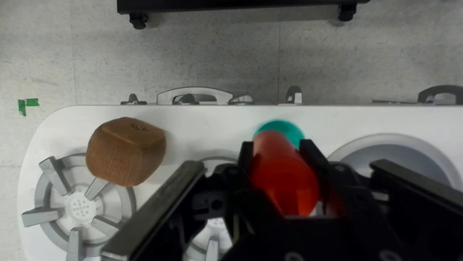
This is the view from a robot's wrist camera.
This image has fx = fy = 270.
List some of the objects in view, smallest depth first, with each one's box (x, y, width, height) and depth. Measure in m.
brown wooden block: [86, 117, 80, 70], 0.249 m
gray sink basin: [328, 134, 134, 56], 0.293 m
gray stove burner: [22, 153, 114, 108], 0.328 m
green tape: [25, 98, 14, 9], 0.839 m
green tape: [18, 99, 8, 17], 0.845 m

